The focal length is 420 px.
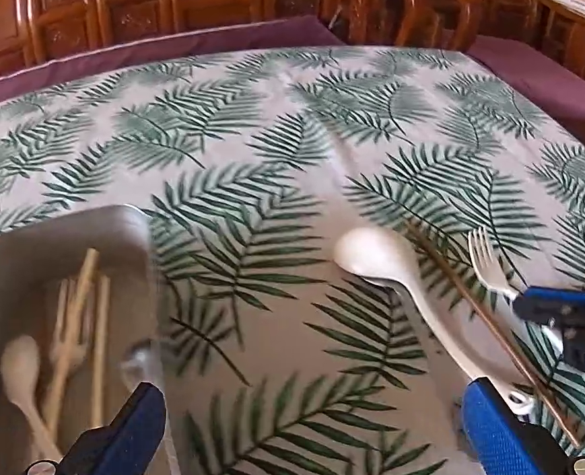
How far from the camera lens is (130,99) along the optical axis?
0.474 m

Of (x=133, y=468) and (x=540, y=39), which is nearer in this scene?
(x=133, y=468)

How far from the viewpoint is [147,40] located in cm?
102.0

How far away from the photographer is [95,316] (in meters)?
0.238

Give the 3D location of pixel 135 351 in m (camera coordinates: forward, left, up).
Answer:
(0.224, 0.092, -0.065)

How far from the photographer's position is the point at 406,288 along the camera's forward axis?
26.5 centimetres

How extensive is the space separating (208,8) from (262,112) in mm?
858

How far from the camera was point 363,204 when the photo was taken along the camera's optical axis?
328 mm

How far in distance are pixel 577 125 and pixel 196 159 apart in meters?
0.976

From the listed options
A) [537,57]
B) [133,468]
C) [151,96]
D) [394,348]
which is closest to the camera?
[133,468]

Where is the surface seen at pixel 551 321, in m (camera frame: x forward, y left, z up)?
(0.210, -0.155, -0.048)

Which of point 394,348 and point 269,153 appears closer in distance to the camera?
point 394,348

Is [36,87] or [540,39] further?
[540,39]

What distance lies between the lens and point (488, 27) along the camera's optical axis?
1.235m

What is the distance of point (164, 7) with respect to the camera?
1039 millimetres

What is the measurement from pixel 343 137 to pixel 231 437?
30.4 cm

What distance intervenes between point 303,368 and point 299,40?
947 millimetres

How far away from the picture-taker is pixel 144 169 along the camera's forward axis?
361 mm

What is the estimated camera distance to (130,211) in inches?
9.28

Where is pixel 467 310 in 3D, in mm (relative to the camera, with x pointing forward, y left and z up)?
(252, -115, -47)

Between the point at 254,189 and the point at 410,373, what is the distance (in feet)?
0.633

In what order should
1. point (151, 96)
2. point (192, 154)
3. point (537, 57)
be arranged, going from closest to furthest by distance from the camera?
point (192, 154) < point (151, 96) < point (537, 57)

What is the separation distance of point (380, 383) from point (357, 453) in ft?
0.142
